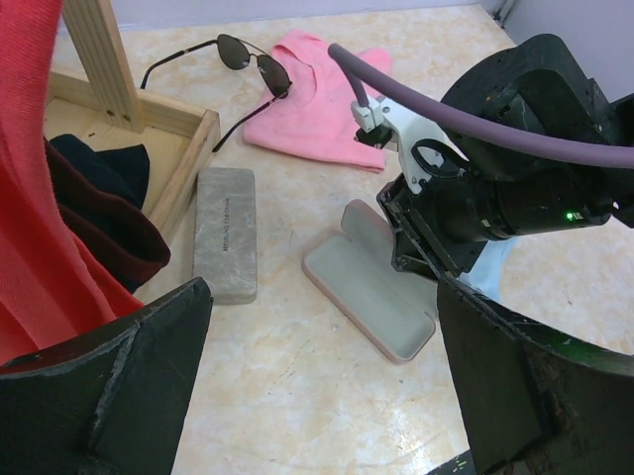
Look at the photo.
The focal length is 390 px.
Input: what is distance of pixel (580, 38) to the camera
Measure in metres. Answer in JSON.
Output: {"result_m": 0.735}
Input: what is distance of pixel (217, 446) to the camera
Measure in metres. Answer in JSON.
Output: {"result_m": 0.353}
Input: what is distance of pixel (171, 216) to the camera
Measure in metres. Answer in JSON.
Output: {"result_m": 0.415}
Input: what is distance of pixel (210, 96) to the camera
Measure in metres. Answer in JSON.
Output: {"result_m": 0.557}
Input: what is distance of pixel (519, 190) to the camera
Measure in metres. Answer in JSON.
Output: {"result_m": 0.244}
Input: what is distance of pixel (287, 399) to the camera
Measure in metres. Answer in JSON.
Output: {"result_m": 0.383}
